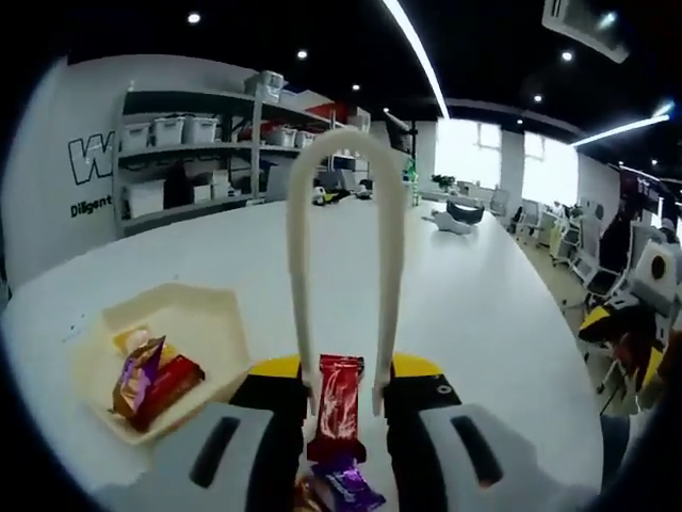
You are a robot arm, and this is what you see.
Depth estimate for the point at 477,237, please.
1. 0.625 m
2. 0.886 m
1. 0.625 m

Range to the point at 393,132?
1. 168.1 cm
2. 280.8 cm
1. 168.1 cm

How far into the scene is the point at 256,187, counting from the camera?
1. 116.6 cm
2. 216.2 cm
2. 216.2 cm

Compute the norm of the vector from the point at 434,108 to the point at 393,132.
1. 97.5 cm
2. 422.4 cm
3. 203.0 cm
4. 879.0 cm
2. 422.4 cm

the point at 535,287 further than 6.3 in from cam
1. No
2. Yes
2. Yes

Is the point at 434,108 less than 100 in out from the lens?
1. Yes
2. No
2. No

